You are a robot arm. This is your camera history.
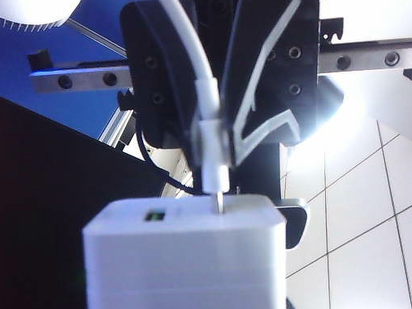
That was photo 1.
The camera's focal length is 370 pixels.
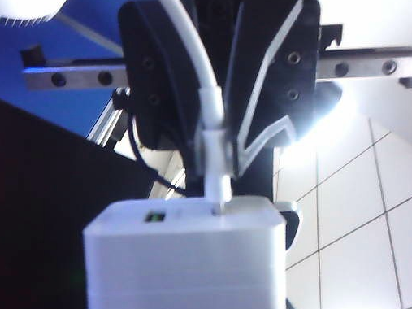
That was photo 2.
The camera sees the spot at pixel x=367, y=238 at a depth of 241.5 centimeters.
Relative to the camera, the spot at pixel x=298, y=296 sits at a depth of 269.6 centimeters.
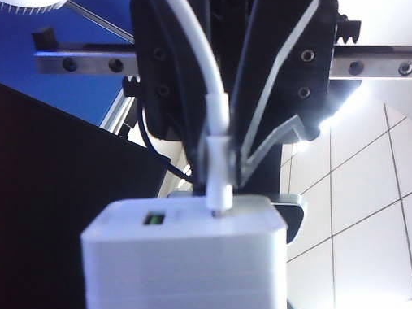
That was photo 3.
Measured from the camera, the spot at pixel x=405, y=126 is 272.2 centimeters away.
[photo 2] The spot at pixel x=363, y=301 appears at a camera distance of 218.3 centimeters.
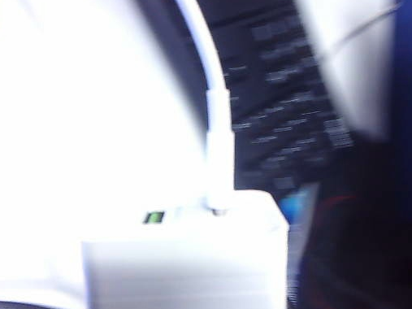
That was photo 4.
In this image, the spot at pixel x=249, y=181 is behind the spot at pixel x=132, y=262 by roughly 22.0 centimeters.
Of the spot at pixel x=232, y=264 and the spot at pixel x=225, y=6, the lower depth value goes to the spot at pixel x=232, y=264.
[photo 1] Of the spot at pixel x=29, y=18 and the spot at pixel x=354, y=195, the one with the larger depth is the spot at pixel x=354, y=195.
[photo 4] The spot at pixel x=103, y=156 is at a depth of 27.3 centimeters.
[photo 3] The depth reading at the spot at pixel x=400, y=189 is 244.7 centimeters.
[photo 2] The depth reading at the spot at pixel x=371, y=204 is 256.6 centimeters.
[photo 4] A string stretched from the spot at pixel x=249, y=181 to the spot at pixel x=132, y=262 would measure 22.6 centimeters.
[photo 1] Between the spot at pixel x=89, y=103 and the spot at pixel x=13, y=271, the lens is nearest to the spot at pixel x=13, y=271.
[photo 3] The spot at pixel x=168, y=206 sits 9.2 centimeters from the camera.
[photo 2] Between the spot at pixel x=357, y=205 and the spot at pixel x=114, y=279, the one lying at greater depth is the spot at pixel x=357, y=205.
